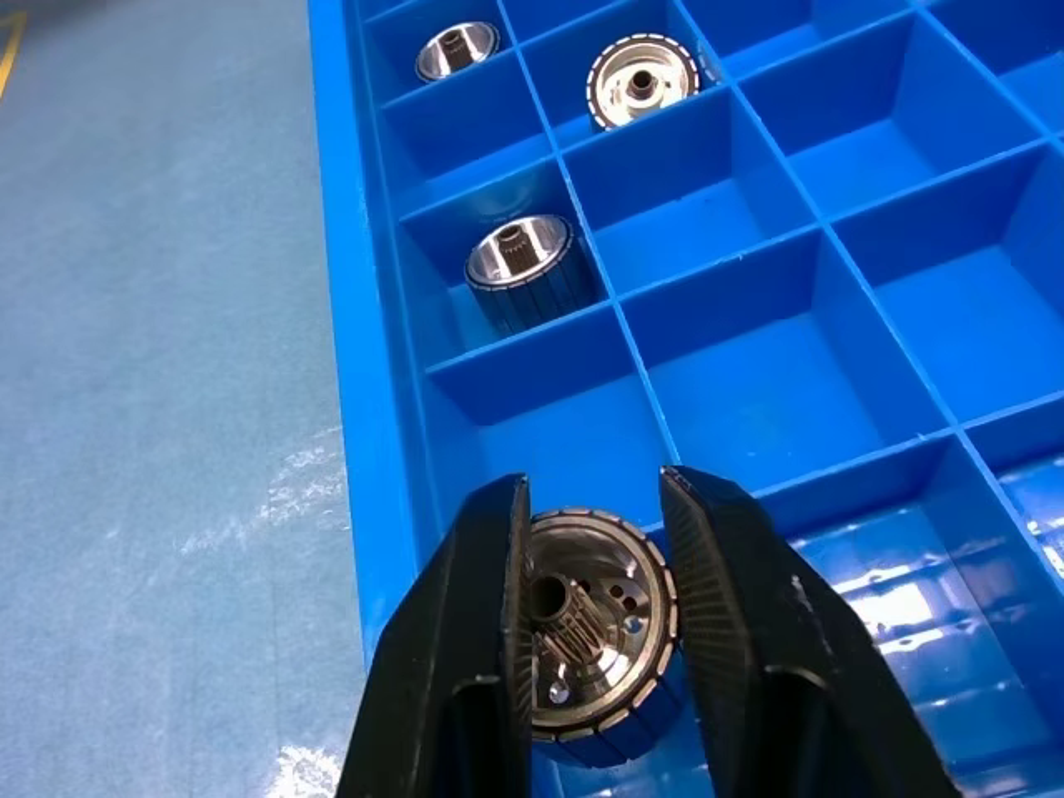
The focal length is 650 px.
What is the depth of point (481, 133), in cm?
23.0
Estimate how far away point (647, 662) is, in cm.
9.4
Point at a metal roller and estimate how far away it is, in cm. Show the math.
Pixel: (607, 697)
Edge pixels: (602, 513), (609, 766)
Span in the image = √((609 − 602)² + (766 − 513)²) = 253 px
Real span ≈ 3.9 cm
Distance from the camera = focal length × real span / span in the image = 650 × 3.9 / 253 = 10.0 cm
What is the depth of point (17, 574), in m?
0.227
